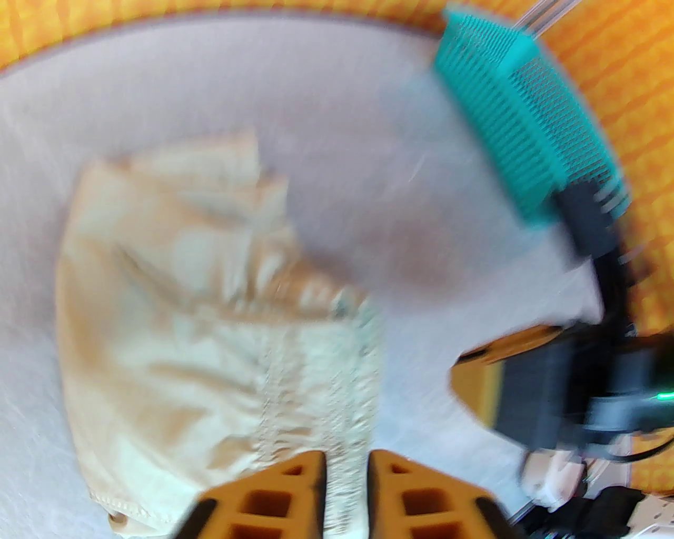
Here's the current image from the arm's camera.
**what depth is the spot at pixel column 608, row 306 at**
roughly 14.3 cm

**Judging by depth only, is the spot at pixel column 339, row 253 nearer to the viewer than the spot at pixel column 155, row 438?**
no

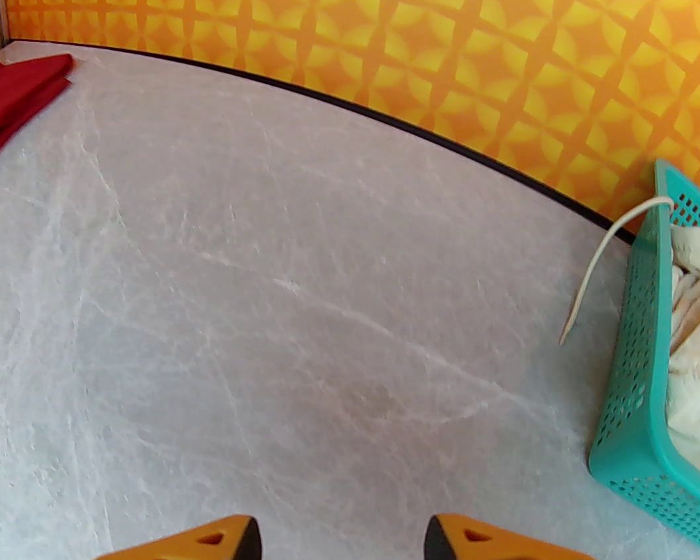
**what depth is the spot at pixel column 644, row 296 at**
roughly 27.9 cm

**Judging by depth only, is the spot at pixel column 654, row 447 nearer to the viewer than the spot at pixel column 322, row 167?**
yes

